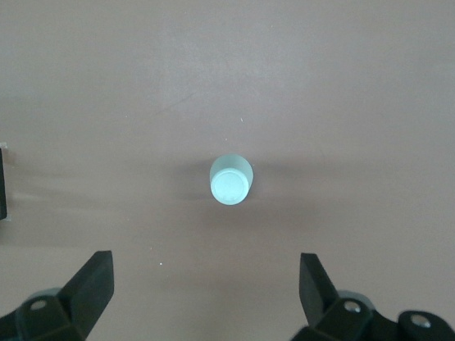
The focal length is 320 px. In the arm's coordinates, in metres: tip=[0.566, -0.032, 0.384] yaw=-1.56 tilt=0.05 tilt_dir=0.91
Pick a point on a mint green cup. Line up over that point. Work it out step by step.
Mint green cup: at (231, 170)
Spot straight below the gripper: (229, 168)
Gap right in the image ≈ 0.004 m
Gap up in the image ≈ -0.003 m
Image right, in the arm's axes = (cos(yaw), sin(yaw)) = (cos(-1.56), sin(-1.56)) = (0.011, -1.000)
Image up, in the arm's axes = (-sin(yaw), cos(yaw)) = (1.000, 0.011)
Move = gap right × image right + gap up × image up = 0.004 × (0.011, -1.000) + (-0.003) × (1.000, 0.011) = (-0.003, -0.004) m
Target = tip + move = (0.566, -0.032) + (-0.003, -0.004) = (0.563, -0.036) m
Length of the move = √((-0.003)² + (-0.004)²) = 0.005 m
Lined up before moving (within 0.02 m)? 0.005 < 0.02, so yes
